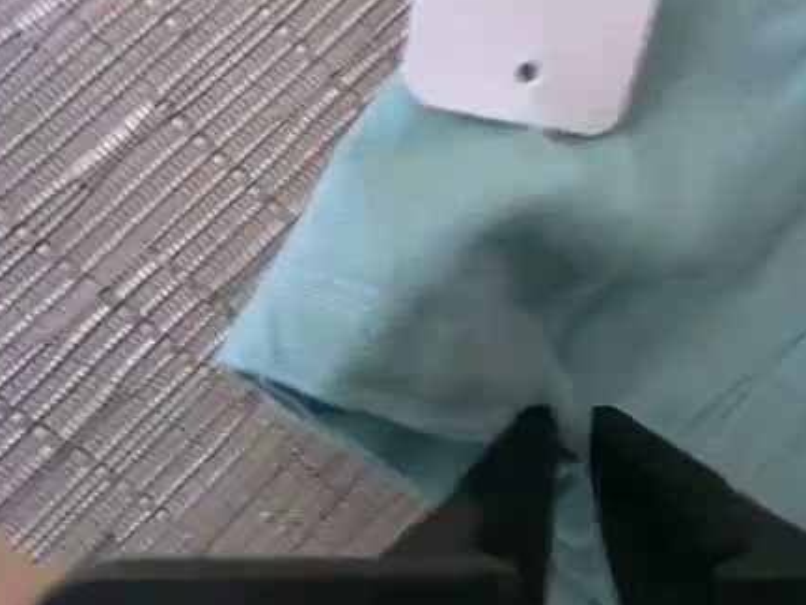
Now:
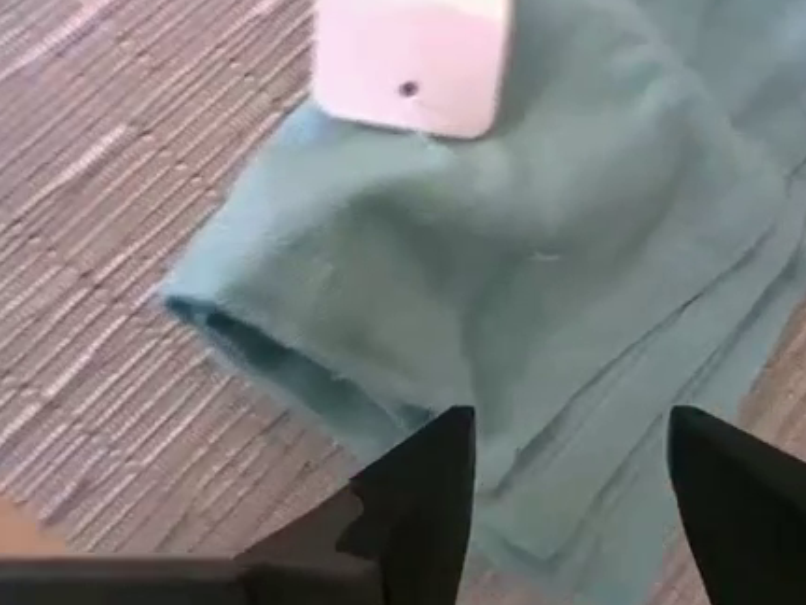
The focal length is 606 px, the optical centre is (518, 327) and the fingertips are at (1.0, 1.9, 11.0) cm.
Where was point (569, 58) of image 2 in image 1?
[715, 30]
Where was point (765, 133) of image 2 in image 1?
out of view
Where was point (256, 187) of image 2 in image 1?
[334, 202]
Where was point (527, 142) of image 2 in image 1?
[658, 138]
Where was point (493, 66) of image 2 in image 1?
[634, 45]
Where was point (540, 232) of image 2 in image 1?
[669, 249]
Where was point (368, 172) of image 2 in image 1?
[471, 179]
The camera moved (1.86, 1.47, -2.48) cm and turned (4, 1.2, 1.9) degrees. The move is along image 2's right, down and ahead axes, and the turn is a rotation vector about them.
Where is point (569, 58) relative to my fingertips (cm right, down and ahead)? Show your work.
In image 1: (715, 30)
Lens distortion: small
Without the rotation = (715, 30) rotated by (-4, -1.2, -1.9) degrees = (686, 77)
Shift in x = 686 − 569 = 117 px
Pixels from centre = 686 − 518 = 168 px
Depth = (focal length × move right − pixels from centre × move ahead) ÷ shift = (606 × 1.86 − 168 × (-2.48)) ÷ 117 = (1127.16 − (-416.64)) ÷ 117 = 1543.8 ÷ 117 = 13.2 cm
Right of the camera = (x − centre x) × depth ÷ focal length = (569 − 518) × 13.2 ÷ 606 = 1.1 cm
Down from the camera = (y − centre y) × depth ÷ focal length = (58 − 327) × 13.2 ÷ 606 = -5.9 cm
From the fingertips = (right, down, depth) − fingertips = (1.1, -5.9, 13.2) − (1.0, 1.9, 11.0) = (0.1, -7.8, 2.2) cm
Would closing now pinch that exact spot? no
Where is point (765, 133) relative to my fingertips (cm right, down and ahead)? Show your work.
In image 1: out of view, so can't triangulate
Estimated depth ≈ 17.4 cm
Right of the camera = (x − centre x) × depth ÷ focal length = (765 − 518) × 17.4 ÷ 606 = 7.1 cm
Down from the camera = (y − centre y) × depth ÷ focal length = (133 − 327) × 17.4 ÷ 606 = -5.6 cm
From the fingertips = (right, down, depth) − fingertips = (7.1, -5.6, 17.4) − (1.0, 1.9, 11.0) = (6.1, -7.5, 6.4) cm
Would closing now pinch that exact spot? no
